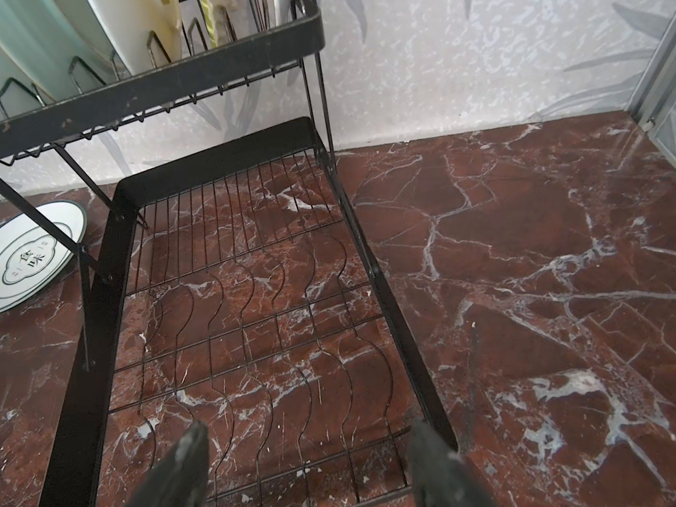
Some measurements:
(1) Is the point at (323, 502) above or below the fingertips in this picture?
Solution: below
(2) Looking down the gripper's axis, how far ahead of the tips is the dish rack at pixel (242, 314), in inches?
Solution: approximately 9.6 inches
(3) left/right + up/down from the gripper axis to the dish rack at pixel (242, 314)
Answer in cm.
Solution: left: 7.5 centimetres, down: 14.7 centimetres
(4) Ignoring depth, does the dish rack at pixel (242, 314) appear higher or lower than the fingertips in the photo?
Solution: higher
